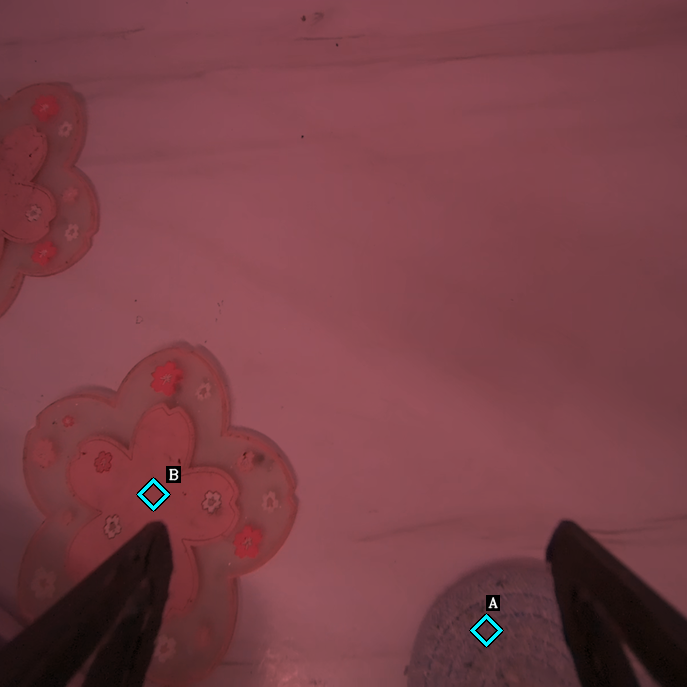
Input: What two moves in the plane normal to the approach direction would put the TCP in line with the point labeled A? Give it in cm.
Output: Right: 6.2 cm and down: 11.0 cm
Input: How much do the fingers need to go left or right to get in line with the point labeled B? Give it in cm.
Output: Left: 10.6 cm
